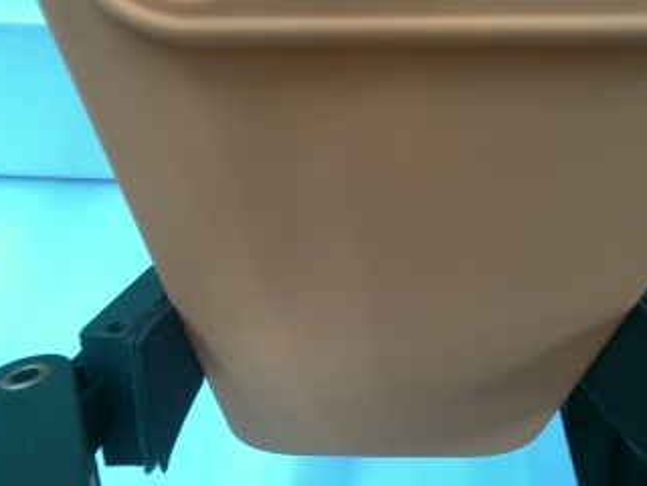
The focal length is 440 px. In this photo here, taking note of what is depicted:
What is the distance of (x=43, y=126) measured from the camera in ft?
0.723

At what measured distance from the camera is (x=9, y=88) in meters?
0.203

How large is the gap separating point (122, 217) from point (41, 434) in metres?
0.204

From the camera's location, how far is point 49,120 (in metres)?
0.217

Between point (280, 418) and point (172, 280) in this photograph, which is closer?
point (172, 280)

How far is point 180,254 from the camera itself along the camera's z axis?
66mm

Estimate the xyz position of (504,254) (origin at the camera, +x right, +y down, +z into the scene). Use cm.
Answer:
(2.6, 0.2, 6.2)

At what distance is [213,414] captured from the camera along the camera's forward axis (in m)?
0.177

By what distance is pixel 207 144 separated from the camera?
52 mm

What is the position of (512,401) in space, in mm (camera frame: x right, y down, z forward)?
(39, 33, 89)

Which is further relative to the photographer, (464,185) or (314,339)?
(314,339)

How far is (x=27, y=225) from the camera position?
0.236m

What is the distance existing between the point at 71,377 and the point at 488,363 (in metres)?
0.069

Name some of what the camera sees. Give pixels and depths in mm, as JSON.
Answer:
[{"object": "case", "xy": [415, 221], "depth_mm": 58}]

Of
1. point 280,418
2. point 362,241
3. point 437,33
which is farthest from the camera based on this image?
point 280,418

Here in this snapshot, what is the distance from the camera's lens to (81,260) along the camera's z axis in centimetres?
22.3

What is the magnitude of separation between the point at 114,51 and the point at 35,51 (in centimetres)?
18.4
